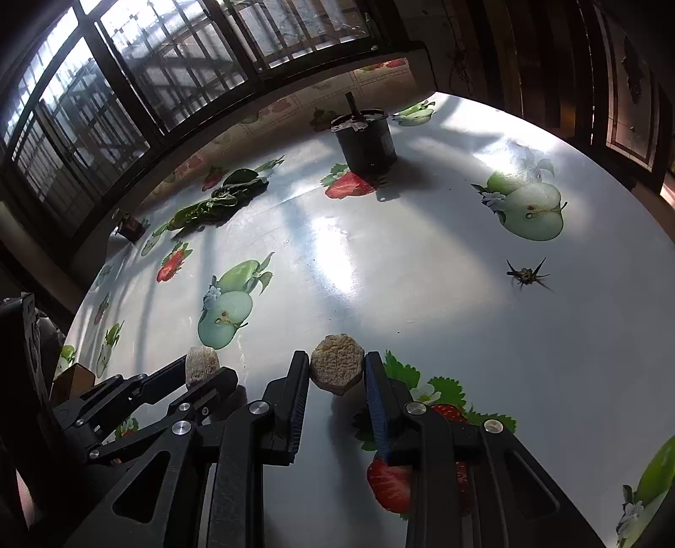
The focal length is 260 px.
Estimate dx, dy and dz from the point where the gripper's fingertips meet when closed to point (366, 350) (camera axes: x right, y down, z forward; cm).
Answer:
(1.8, -0.3, 1.3)

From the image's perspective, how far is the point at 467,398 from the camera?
0.11 m

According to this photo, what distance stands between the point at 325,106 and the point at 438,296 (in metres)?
0.46

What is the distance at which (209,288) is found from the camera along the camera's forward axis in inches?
9.26

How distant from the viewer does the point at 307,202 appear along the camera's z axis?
26.2 cm

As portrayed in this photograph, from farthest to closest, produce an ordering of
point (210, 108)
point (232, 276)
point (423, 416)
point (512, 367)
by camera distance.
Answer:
point (210, 108) > point (232, 276) > point (512, 367) > point (423, 416)

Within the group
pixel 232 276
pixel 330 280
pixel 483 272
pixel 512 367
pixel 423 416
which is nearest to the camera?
pixel 423 416

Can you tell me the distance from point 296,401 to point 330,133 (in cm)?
42.5

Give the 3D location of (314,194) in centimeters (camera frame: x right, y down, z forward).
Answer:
(-2.0, -10.4, 26.5)

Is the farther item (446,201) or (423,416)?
(446,201)

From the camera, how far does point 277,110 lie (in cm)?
41.8

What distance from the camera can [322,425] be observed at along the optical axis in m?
0.12

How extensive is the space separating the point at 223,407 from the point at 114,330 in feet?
0.98

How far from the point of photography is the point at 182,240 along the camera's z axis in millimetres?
346

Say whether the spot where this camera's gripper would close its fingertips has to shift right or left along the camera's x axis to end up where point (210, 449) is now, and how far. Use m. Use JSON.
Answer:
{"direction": "left", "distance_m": 0.038}

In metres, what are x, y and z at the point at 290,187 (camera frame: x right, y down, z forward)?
(-0.053, -0.128, 0.299)

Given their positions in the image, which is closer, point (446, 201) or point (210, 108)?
point (446, 201)

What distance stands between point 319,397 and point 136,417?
0.19m

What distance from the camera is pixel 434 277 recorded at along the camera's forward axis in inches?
6.04

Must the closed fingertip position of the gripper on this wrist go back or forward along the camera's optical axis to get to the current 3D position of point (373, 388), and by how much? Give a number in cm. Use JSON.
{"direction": "back", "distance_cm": 3.6}

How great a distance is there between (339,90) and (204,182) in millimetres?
347

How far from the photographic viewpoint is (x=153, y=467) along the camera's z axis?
1.81 inches

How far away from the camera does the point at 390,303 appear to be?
0.15 metres

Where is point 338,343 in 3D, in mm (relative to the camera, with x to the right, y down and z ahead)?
(3, 25, 122)

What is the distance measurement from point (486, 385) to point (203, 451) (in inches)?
4.85

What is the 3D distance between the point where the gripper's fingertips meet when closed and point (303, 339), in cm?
3.9
